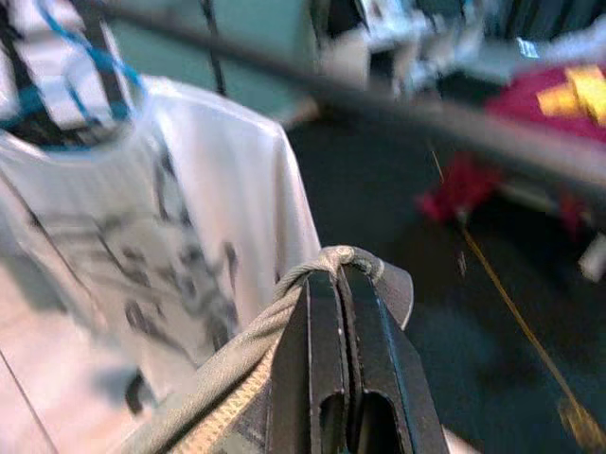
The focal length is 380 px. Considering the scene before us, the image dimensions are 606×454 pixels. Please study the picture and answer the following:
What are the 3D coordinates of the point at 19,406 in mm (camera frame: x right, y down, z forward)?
(-723, 475, 981)

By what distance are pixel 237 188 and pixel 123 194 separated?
15.1 centimetres

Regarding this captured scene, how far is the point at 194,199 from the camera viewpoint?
1.384 feet

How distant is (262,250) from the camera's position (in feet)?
1.475

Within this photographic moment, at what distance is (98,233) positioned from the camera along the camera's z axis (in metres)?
0.523

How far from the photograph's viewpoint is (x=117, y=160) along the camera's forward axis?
419 millimetres

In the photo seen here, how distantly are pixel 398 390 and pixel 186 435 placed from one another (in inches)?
2.66

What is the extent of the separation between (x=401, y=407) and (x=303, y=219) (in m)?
0.368

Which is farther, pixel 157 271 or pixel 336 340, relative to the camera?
pixel 157 271

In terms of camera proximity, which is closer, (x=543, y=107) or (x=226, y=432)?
(x=226, y=432)

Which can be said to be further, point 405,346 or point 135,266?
point 135,266

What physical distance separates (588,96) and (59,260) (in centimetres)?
133.5

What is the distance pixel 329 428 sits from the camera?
0.217 ft

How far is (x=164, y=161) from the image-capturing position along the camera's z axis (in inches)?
15.81

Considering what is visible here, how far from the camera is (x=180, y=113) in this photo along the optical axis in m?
0.371

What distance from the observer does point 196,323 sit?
0.618m

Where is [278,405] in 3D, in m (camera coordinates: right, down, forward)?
(-0.004, 0.033, 0.068)

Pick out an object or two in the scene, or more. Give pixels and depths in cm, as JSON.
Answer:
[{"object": "cloth", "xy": [330, 260], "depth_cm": 10.1}]
